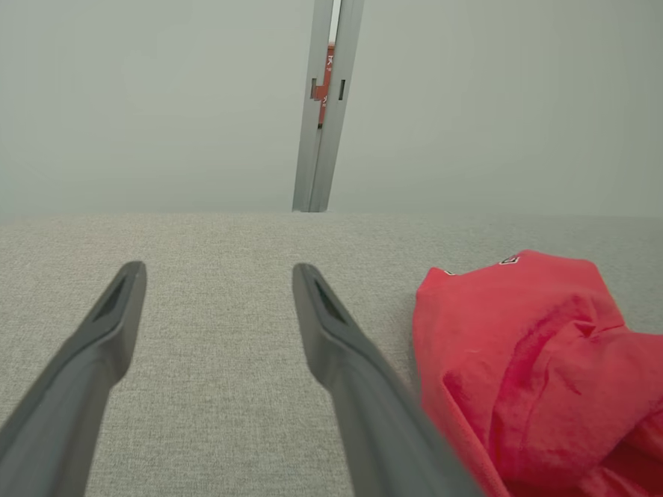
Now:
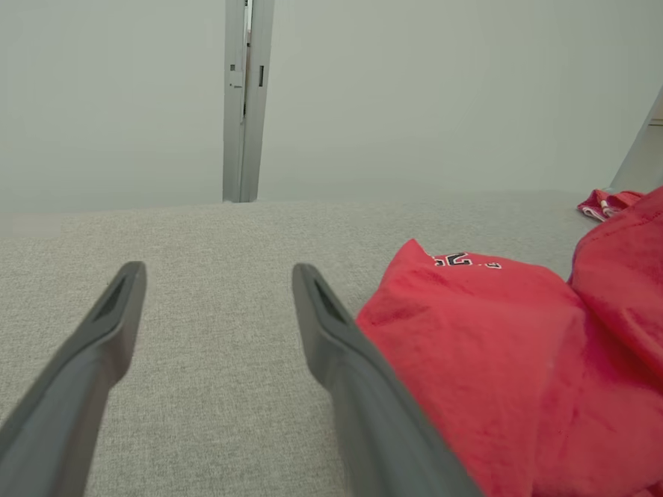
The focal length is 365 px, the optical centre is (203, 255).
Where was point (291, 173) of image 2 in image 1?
[364, 186]
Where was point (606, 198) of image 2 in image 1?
out of view
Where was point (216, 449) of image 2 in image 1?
[321, 434]
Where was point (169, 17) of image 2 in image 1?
[256, 33]
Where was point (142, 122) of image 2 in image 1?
[221, 131]
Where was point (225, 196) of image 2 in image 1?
[295, 206]
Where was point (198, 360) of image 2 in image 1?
[297, 354]
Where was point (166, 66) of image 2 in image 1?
[249, 78]
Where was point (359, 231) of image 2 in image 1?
[447, 247]
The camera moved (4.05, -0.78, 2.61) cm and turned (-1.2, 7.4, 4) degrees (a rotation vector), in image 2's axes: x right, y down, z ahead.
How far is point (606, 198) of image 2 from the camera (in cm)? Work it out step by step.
Match in image 1: out of view, so can't triangulate
Depth by eye ≈ 42.6 cm
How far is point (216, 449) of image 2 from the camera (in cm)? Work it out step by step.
Match in image 1: (321, 434)
Lens distortion: small
Corrected for the turn = (321, 434) rotated by (1.2, -7.4, -4) degrees = (281, 412)
Shift in x = 281 - 216 = 65 px
Pixels from centre = 281 - 203 = 78 px
Depth = (focal length * move right - pixels from centre * move ahead) / shift = (365 * 4.05 - 78 * 2.61) / 65 = (1478.25 - 203.58) / 65 = 1274.67 / 65 = 19.6 cm
